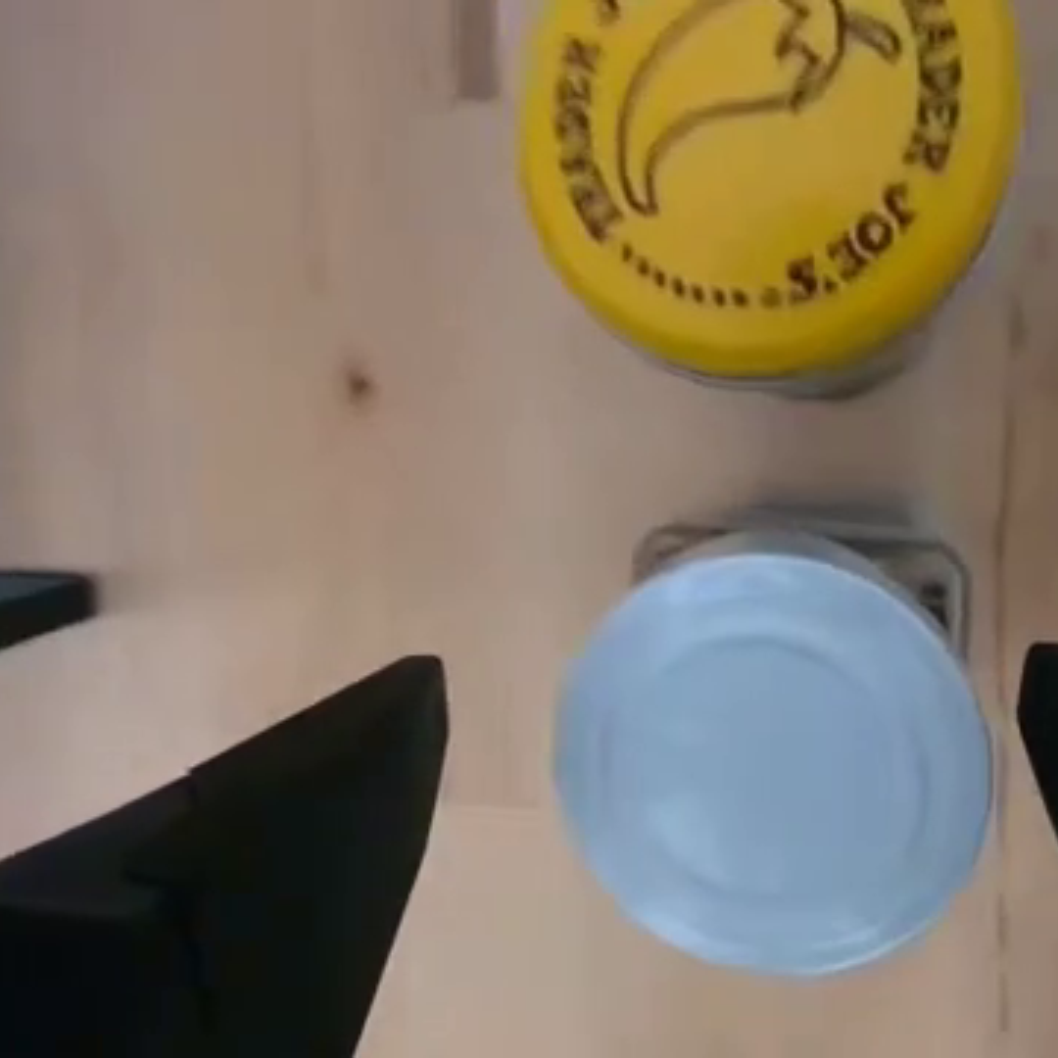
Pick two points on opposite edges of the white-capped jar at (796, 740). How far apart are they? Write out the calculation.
True span ≈ 4.4 cm
Edges: (556, 740), (988, 740)
Apparent span = 988 - 556 = 432 px
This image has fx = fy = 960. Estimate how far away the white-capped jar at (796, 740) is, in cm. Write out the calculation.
Distance from the camera = focal length × true span / apparent span = 960 × 4.4 / 432 = 9.8 cm
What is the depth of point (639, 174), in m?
0.09
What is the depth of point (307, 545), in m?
0.23
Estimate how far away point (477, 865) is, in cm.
22.6
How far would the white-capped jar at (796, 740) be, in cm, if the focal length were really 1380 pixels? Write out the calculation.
Distance from the camera = focal length × true span / apparent span = 1380 × 4.4 / 432 = 14.1 cm
